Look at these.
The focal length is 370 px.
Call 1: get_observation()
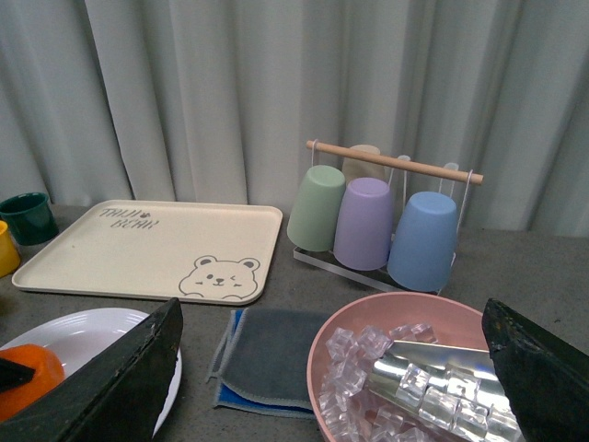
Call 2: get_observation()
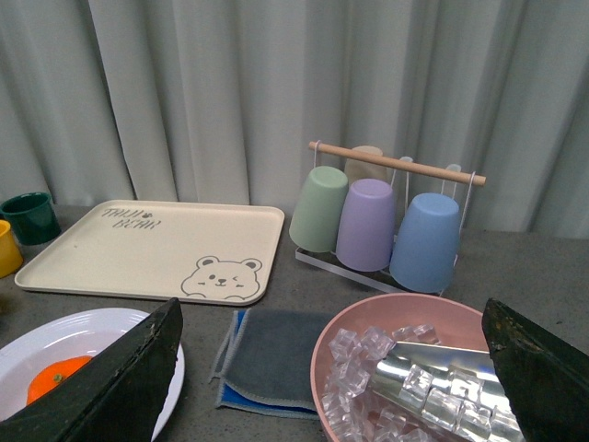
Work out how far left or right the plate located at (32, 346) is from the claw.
11.9 in left
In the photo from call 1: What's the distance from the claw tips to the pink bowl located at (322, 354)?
approx. 9.9 in
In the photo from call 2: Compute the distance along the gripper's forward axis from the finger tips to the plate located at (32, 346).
approx. 8.2 in
